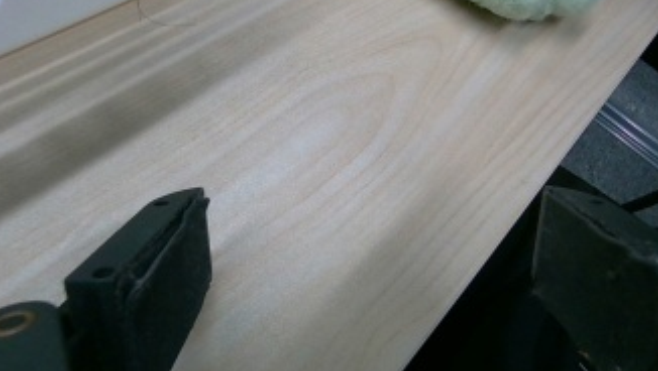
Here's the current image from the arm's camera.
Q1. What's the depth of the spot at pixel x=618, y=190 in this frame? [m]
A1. approximately 0.939 m

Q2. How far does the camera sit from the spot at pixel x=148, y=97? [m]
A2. approximately 0.130 m

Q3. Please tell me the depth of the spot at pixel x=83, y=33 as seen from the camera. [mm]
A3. approximately 135 mm

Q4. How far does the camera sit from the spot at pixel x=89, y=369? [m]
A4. approximately 0.063 m

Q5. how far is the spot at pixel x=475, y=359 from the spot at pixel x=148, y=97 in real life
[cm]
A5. approximately 16.8 cm

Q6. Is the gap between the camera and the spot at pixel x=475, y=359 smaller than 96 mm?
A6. no

